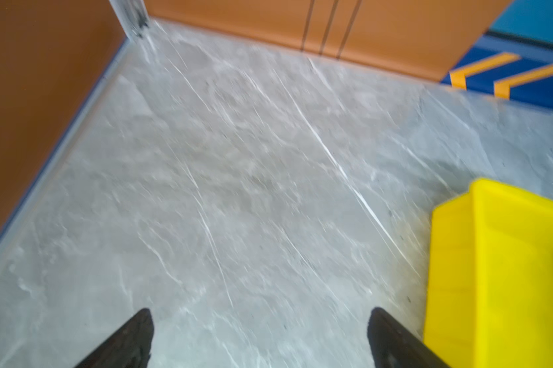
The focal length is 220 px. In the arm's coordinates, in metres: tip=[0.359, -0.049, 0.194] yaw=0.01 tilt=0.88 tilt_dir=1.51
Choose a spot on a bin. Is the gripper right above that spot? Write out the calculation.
Bin: pixel (502, 274)
Spot straight below the gripper: (253, 306)
Gap right in the image ≈ 0.318 m
Gap up in the image ≈ 0.034 m
Image right, in the arm's axes = (cos(yaw), sin(yaw)) = (cos(0.01), sin(0.01)) = (1.000, 0.010)
Image up, in the arm's axes = (-sin(yaw), cos(yaw)) = (-0.010, 1.000)
Move = gap right × image right + gap up × image up = 0.318 × (1.000, 0.010) + 0.034 × (-0.010, 1.000) = (0.318, 0.037) m
New position = tip + move = (0.359, -0.049) + (0.318, 0.037) = (0.677, -0.012) m
Length of the move = √(0.318² + 0.037²) = 0.320 m
Lined up (within 0.02 m)? 0.320 ≥ 0.02, so no
